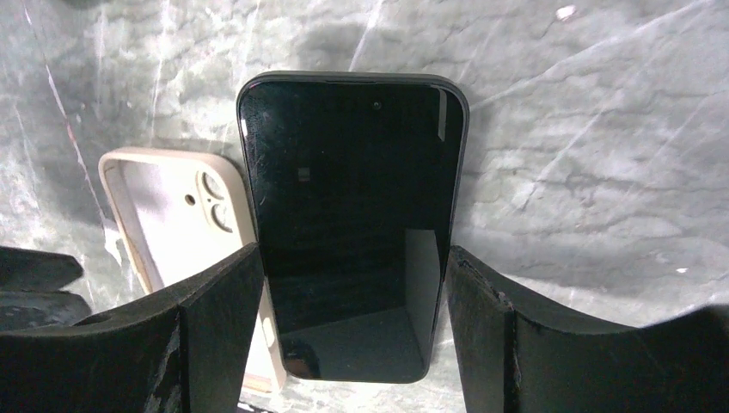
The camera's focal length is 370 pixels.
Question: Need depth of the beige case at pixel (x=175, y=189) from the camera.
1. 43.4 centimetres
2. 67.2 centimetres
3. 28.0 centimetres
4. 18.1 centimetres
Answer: 4

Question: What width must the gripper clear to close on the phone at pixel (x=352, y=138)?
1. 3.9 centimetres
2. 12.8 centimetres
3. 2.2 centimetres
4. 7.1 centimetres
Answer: 4

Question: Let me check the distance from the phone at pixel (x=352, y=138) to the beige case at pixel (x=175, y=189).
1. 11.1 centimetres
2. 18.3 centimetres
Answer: 1

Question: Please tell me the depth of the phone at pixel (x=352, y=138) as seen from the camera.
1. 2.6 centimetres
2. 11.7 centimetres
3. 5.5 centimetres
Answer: 2

